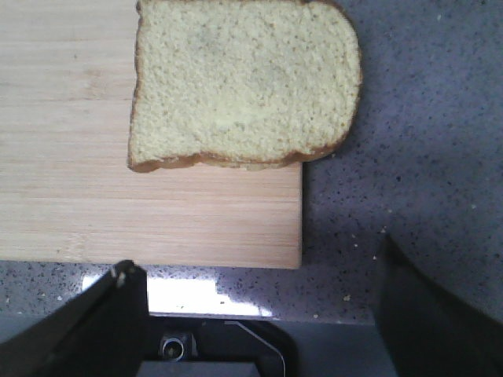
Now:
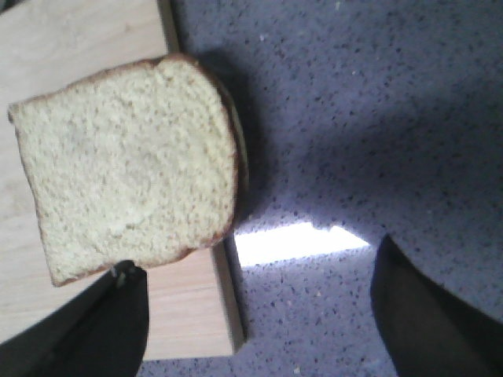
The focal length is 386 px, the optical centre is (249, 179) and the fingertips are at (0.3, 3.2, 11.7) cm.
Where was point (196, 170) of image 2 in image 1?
[322, 89]
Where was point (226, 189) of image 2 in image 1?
[346, 111]
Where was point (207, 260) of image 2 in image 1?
[294, 177]
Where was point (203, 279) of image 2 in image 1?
[286, 193]
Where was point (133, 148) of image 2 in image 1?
[264, 60]
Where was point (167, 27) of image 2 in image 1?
out of view
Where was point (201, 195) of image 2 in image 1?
[321, 111]
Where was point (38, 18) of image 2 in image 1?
out of view
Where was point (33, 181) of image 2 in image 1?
[142, 64]
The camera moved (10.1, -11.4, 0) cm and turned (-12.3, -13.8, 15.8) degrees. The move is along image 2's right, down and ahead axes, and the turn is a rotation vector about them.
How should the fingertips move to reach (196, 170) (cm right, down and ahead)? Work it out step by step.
In image 1: (322, 89)
Lens distortion: small
With the camera's turn undone = (322, 89) rotated by (12.3, 13.8, -15.8) degrees = (390, -49)
Parallax in y = -49 - 170 = -219 px
Pixels from centre = -49 - 179 = -228 px
Depth = (focal length * move down - pixels from centre * move ahead) / parallax = (386 * (-11.4) - (-228) * 0) / (-219) = (-4400.4 - 0) / (-219) = -4400.4 / (-219) = 20.1 cm
Right of the camera = (x - centre x) * depth / focal length = (196 - 249) * 20.1 / 386 = -2.8 cm
Down from the camera = (y - centre y) * depth / focal length = (170 - 179) * 20.1 / 386 = -0.5 cm
From the fingertips = (right, down, depth) - fingertips = (-2.8, -0.5, 20.1) - (0.3, 3.2, 11.7) = (-3.1, -3.7, 8.4) cm
Is that point where the fingertips would close? no
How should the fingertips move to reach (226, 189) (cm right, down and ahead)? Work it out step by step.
In image 1: (346, 111)
Lens distortion: small
With the camera's turn undone = (346, 111) rotated by (12.3, 13.8, -15.8) degrees = (425, -33)
Parallax in y = -33 - 189 = -222 px
Pixels from centre = -33 - 179 = -212 px
Depth = (focal length * move down - pixels from centre * move ahead) / parallax = (386 * (-11.4) - (-212) * 0) / (-222) = (-4400.4 - 0) / (-222) = -4400.4 / (-222) = 19.8 cm
Right of the camera = (x - centre x) * depth / focal length = (226 - 249) * 19.8 / 386 = -1.2 cm
Down from the camera = (y - centre y) * depth / focal length = (189 - 179) * 19.8 / 386 = 0.5 cm
From the fingertips = (right, down, depth) - fingertips = (-1.2, 0.5, 19.8) - (0.3, 3.2, 11.7) = (-1.5, -2.7, 8.1) cm
Is that point where the fingertips would close? no
